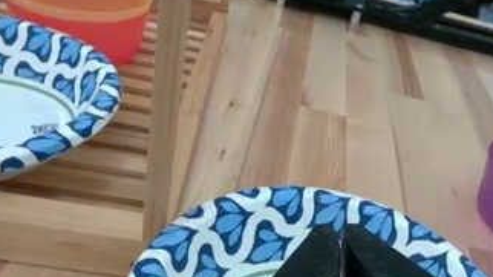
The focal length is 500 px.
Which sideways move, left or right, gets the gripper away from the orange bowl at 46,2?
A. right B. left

A

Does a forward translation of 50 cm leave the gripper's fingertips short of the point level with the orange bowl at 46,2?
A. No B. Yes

A

